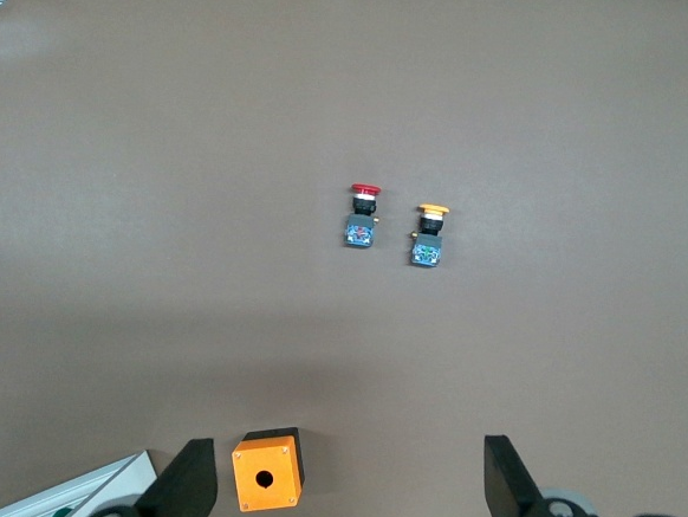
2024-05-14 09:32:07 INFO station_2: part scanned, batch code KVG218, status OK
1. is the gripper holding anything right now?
No, the gripper isn't holding or touching anything.
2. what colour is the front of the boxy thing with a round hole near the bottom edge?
Its front is orange.
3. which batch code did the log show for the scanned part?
KVG218
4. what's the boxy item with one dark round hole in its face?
An empty pushbutton enclosure
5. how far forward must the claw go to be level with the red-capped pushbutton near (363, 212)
approx. 17.1 inches
